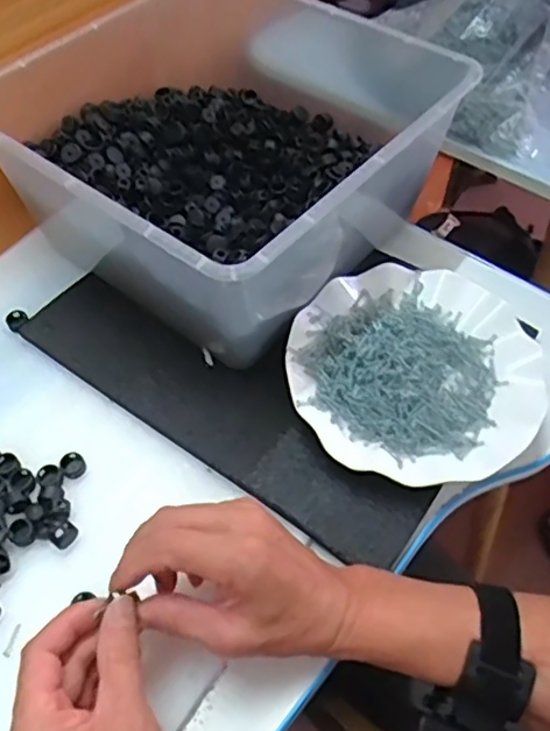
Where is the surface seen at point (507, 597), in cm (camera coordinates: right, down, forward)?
(13.4, 13.4, 40.2)

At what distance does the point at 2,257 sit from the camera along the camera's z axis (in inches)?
23.78

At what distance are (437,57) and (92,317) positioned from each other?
0.354 m

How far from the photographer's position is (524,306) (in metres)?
0.593

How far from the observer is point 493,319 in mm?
532

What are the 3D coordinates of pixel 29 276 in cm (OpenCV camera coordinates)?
(-21.3, -7.8, 58.7)

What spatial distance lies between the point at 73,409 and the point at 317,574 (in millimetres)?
232

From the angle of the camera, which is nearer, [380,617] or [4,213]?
[380,617]

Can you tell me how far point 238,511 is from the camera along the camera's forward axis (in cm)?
39.2

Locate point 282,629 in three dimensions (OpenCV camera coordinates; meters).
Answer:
(0.004, 0.145, 0.382)

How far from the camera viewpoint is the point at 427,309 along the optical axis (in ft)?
1.796

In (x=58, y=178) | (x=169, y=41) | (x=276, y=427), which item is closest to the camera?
(x=58, y=178)

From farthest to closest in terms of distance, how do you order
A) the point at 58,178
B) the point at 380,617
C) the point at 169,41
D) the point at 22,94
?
the point at 169,41
the point at 22,94
the point at 58,178
the point at 380,617

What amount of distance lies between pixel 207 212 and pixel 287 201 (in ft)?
0.231

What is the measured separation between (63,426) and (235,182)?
0.272 m

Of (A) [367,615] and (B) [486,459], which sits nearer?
(A) [367,615]

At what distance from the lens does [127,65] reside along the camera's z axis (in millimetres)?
621

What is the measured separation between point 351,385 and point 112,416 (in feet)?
0.594

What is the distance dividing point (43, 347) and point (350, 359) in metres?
0.248

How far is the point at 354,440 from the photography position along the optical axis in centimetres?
47.6

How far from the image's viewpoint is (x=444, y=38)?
636 mm

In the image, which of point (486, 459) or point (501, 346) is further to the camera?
point (501, 346)

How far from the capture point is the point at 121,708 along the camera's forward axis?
0.347 metres
